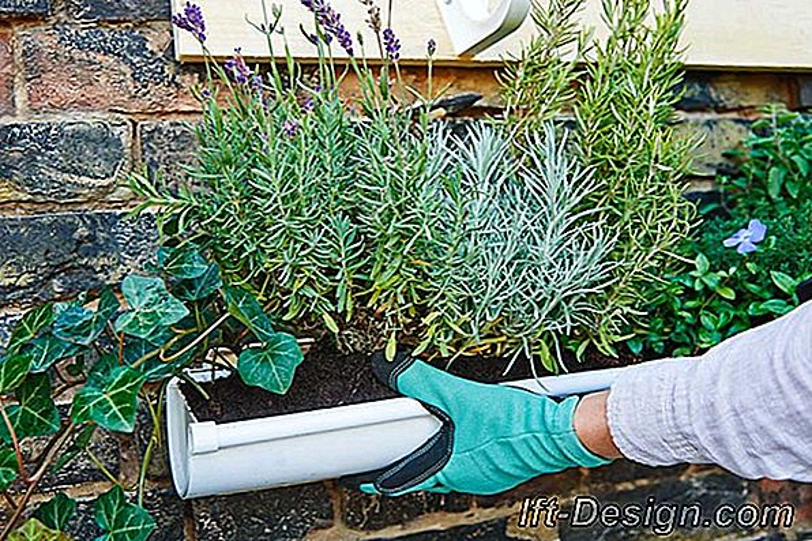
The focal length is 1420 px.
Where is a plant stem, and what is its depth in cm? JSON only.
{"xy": [196, 339], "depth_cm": 140.4}
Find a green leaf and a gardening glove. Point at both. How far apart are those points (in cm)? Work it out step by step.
Green leaf: at (147, 307), depth ≈ 134.2 cm
Gardening glove: at (477, 435), depth ≈ 144.8 cm
Difference across the image ≈ 34.3 cm
Depth difference = 144.8 - 134.2 = 10.6 cm
Distance = √(difference across the image² + depth difference²) = √(34.3² + 10.6²) = 35.9 cm
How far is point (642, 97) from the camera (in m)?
1.507
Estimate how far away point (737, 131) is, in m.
1.836
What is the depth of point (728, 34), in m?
1.788
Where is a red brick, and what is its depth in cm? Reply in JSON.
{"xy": [104, 70], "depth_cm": 155.7}
